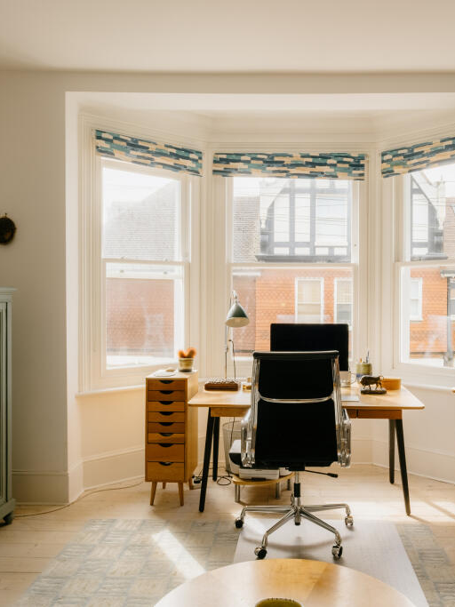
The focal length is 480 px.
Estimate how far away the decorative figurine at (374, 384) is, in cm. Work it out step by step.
Edges: (360, 390), (386, 390)
Physical size: about 18.7 cm
Size in the image = 386 - 360 = 26 px
Depth = focal length * physical size / size in the image = 480 * 18.7 / 26 = 345.2 cm
